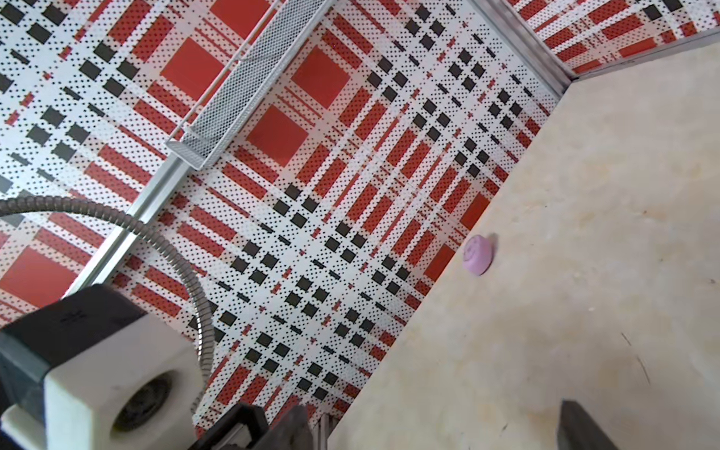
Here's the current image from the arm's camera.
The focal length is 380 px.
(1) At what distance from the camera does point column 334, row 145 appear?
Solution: I'd estimate 66.2 cm.
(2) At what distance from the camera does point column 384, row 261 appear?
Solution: I'd estimate 69.9 cm.
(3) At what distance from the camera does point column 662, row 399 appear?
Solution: I'd estimate 22.4 cm.
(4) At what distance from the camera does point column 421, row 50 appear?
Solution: I'd estimate 65.3 cm.
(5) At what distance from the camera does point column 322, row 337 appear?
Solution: I'd estimate 70.6 cm.
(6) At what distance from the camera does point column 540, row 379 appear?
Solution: I'd estimate 32.6 cm.
